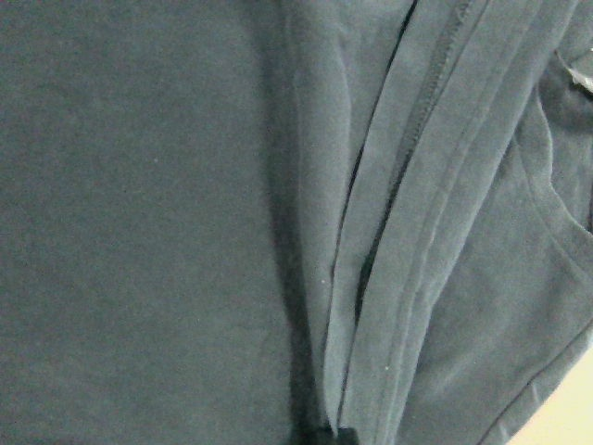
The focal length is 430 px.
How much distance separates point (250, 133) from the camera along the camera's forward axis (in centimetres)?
16.0

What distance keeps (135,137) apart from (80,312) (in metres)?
0.061

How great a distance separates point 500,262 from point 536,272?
20 millimetres

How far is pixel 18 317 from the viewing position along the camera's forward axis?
0.135 meters

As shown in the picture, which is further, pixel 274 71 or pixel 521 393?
pixel 521 393

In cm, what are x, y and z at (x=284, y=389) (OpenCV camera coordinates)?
(-0.5, 6.4, 16.1)

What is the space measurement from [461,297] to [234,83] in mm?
131

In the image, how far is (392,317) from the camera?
16.6cm

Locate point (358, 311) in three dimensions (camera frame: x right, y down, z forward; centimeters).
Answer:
(2.3, 3.5, 16.4)

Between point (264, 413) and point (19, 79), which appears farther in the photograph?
point (264, 413)

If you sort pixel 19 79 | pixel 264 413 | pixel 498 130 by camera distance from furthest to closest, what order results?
pixel 498 130 → pixel 264 413 → pixel 19 79

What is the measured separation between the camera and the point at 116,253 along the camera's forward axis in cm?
14.5

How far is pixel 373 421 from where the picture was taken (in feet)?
0.530

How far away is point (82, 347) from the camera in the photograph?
0.460ft

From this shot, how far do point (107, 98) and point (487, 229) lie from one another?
0.164 m

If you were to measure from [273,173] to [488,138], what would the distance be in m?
0.096

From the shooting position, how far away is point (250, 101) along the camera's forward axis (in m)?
0.160

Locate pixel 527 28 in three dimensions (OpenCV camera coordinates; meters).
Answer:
(0.104, -0.088, 0.194)

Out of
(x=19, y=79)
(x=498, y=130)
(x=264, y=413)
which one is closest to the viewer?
(x=19, y=79)

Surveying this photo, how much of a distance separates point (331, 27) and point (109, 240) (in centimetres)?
11.2

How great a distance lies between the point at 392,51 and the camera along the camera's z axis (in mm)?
180

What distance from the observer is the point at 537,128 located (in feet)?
0.656
